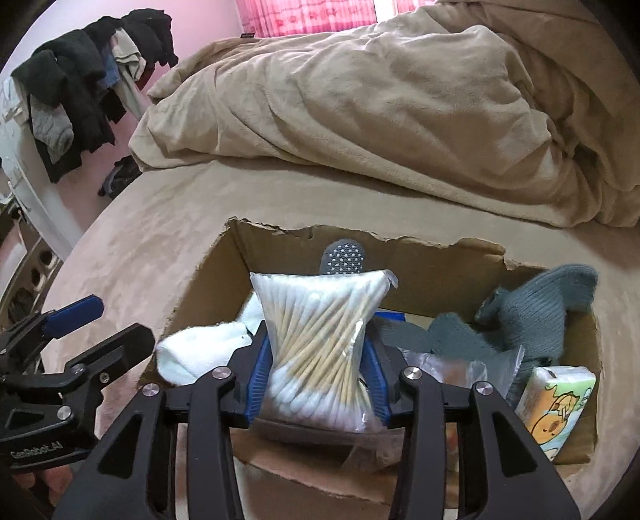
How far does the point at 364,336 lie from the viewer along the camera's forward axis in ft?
0.32

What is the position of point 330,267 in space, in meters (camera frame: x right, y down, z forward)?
(0.007, 0.002, 0.126)

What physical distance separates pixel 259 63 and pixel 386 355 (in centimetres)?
42.0

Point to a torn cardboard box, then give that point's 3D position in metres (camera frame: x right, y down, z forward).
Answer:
(225, 280), at (-0.064, 0.012, 0.165)

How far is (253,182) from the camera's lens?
33.2 centimetres

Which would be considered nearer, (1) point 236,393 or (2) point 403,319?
(1) point 236,393

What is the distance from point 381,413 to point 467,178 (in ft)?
0.86

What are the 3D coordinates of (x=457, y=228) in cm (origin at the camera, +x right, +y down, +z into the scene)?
(14.7, -3.5, 22.5)

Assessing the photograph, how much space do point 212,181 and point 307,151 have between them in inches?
6.79

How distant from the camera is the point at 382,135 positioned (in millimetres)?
239

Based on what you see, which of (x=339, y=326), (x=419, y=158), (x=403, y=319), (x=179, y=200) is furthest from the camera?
(x=179, y=200)

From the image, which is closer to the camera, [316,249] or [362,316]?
[362,316]

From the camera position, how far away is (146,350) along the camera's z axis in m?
0.10

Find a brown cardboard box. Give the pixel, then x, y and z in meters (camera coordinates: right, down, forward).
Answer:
(441, 276), at (0.075, 0.008, 0.136)

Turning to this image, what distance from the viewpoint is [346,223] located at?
252 mm

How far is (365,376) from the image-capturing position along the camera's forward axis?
8.9cm

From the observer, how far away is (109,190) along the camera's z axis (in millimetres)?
1067

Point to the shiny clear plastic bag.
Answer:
(320, 343)

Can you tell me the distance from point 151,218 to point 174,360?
0.33 metres

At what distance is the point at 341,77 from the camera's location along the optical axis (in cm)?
23.1
